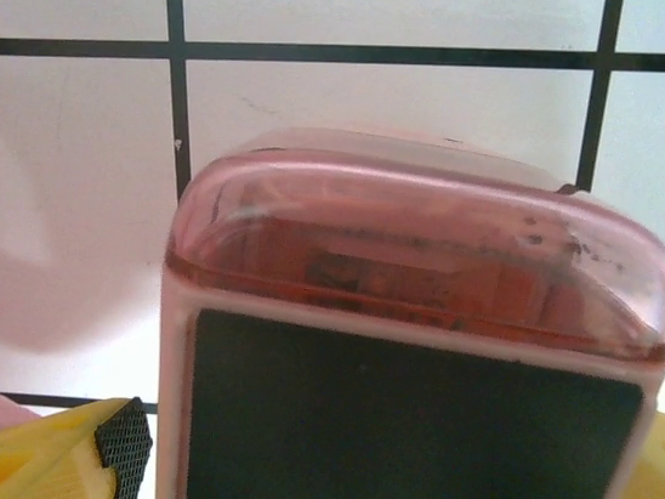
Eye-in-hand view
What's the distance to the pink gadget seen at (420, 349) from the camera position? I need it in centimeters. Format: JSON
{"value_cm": 5.4}
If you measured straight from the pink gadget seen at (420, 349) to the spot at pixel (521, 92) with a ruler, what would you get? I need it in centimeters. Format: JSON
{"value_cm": 8.2}
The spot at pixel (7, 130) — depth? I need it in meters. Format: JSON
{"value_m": 0.123}
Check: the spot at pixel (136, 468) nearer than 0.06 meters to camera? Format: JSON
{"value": false}
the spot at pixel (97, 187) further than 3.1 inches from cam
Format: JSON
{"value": true}
